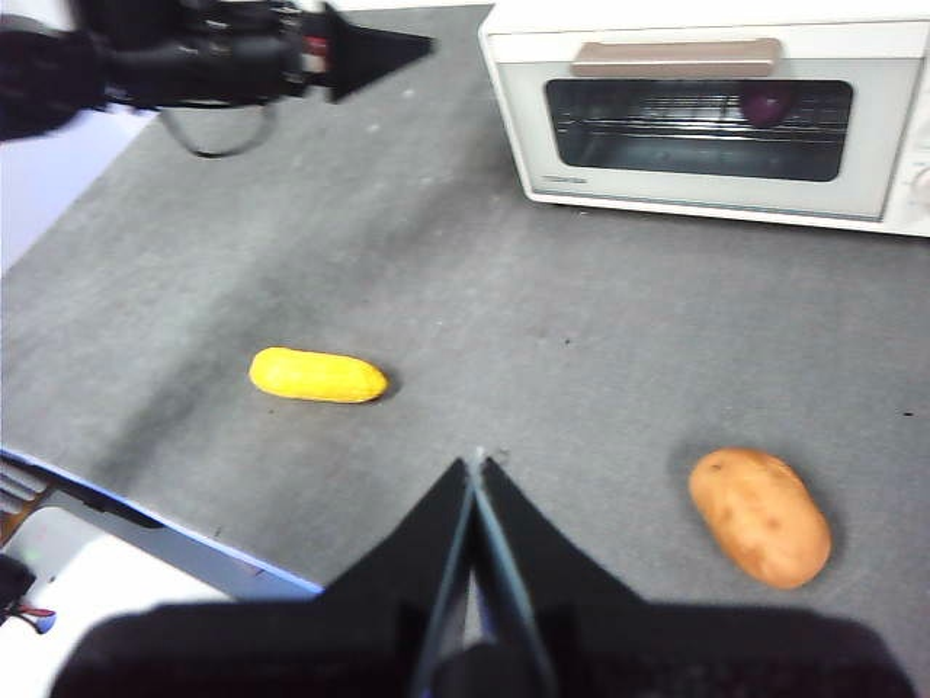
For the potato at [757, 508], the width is 6 centimetres.
